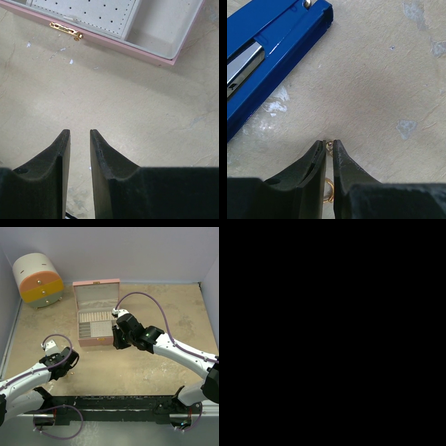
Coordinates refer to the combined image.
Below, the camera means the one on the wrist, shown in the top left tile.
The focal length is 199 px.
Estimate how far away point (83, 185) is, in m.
0.32
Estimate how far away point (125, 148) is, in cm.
29.3
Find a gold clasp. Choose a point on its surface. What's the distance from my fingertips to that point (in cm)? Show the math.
Where the fingertips would meet: pixel (79, 133), depth ≈ 15.0 cm
Gold clasp: pixel (66, 30), depth ≈ 20.8 cm
Forward = object depth − fingertip depth = 20.8 − 15.0 = 5.8 cm
Right of the fingertips ≈ -1.4 cm
Down from the fingertips ≈ -10.1 cm
Total distance = √(forward² + right² + down²) = √(5.8² + (-1.4)² + (-10.1)²) = 11.7 cm
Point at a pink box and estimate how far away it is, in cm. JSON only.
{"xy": [158, 57], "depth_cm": 18.5}
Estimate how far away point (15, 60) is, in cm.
30.6
